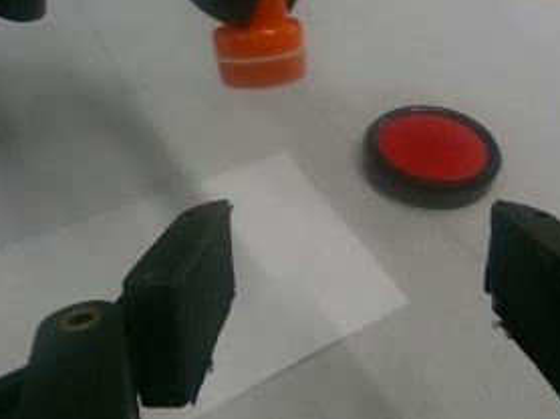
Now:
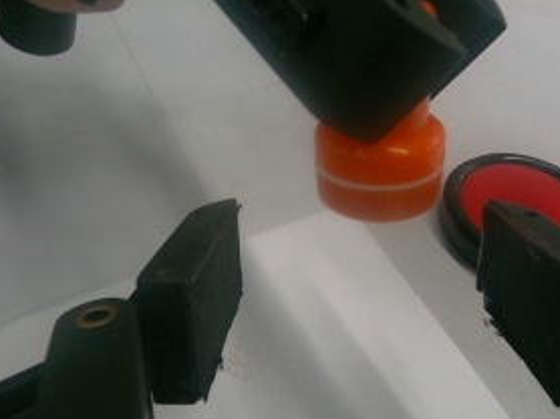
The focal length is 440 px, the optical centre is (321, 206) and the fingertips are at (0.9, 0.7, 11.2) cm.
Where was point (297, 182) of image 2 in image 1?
[245, 139]
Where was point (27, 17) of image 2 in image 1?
out of view
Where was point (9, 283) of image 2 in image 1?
[3, 224]
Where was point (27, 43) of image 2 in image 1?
[8, 11]
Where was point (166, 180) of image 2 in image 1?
[135, 144]
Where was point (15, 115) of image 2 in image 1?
[1, 98]
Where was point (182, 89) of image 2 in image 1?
[147, 71]
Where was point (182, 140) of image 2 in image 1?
[149, 112]
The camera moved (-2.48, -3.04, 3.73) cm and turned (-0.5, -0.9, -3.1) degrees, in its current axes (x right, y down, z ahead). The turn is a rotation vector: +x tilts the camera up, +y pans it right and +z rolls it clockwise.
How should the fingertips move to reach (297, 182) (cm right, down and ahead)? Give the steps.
Match in image 1: (245, 139)
Lens distortion: small
Without the rotation = (245, 139) rotated by (0.5, 0.9, 3.1) degrees = (256, 131)
Disparity in y = 131 − 182 = -51 px
Pixels from centre = 131 − 206 = -75 px
Depth = (focal length × move down − pixels from centre × move ahead) / disparity = (440 × (-3.04) − (-75) × 3.73) / (-51) = (-1337.6 − (-279.75)) / (-51) = -1057.85 / (-51) = 20.7 cm
Right of the camera = (x − centre x) × depth / focal length = (297 − 321) × 20.7 / 440 = -1.1 cm
Down from the camera = (y − centre y) × depth / focal length = (182 − 206) × 20.7 / 440 = -1.1 cm
Offset = (right, down, depth) − fingertips = (-1.1, -1.1, 20.7) − (0.9, 0.7, 11.2) = (-2.0, -1.8, 9.5) cm
Is that point where the fingertips would close? no
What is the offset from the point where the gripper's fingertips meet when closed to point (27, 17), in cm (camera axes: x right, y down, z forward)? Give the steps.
Match in image 1: out of view, so can't triangulate
Depth ≈ 13.1 cm
Right of the camera ≈ -8.9 cm
Down from the camera ≈ -5.7 cm
Offset = (right, down, depth) − fingertips = (-8.9, -5.7, 13.1) − (0.9, 0.7, 11.2) = (-9.8, -6.4, 1.9) cm
Is that point where the fingertips would close? no
